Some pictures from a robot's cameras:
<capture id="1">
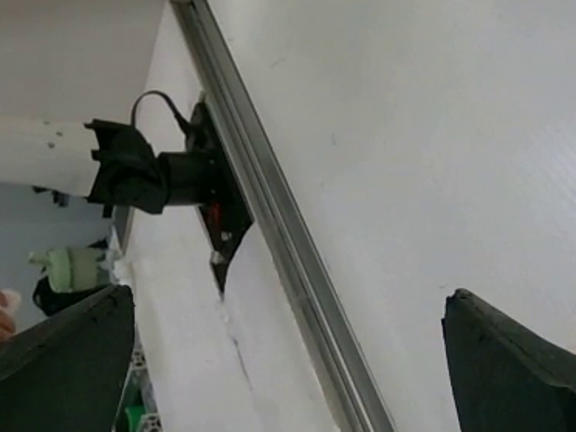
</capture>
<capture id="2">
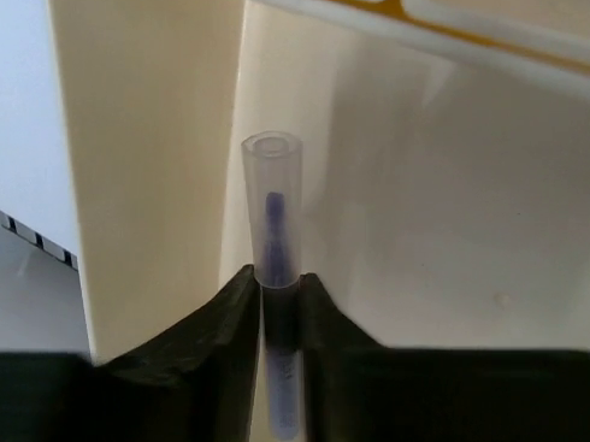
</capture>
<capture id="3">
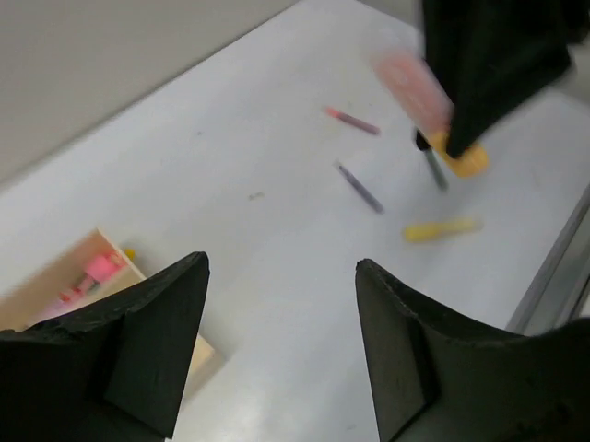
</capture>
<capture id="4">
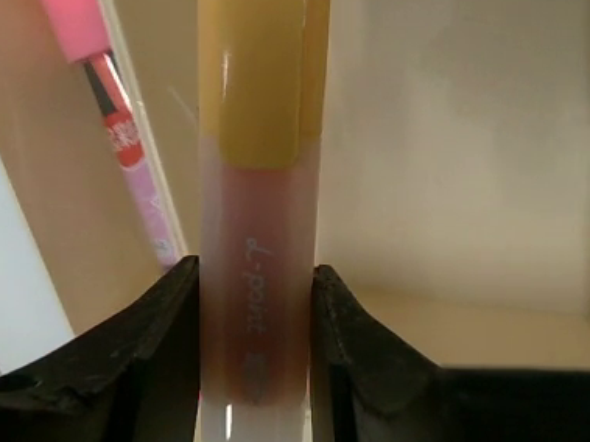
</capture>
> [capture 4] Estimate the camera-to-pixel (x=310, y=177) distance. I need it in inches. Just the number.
4.6
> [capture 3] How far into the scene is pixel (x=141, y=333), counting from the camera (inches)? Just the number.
3.5
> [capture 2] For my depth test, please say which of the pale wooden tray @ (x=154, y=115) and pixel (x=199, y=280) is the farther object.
pixel (x=199, y=280)
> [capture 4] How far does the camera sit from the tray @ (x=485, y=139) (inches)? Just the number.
8.0
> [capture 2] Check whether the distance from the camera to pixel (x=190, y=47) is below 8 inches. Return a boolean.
true
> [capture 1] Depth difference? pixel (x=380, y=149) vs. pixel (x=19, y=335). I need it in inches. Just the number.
13.1
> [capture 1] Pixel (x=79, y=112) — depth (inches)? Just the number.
37.4
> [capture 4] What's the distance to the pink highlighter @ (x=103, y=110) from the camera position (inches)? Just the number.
8.5
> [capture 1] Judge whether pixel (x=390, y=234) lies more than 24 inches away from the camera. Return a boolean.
false
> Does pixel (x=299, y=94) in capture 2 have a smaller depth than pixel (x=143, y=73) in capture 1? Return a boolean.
true
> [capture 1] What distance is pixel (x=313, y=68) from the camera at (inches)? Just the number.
20.6
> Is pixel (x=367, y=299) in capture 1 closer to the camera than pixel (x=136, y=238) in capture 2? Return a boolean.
false
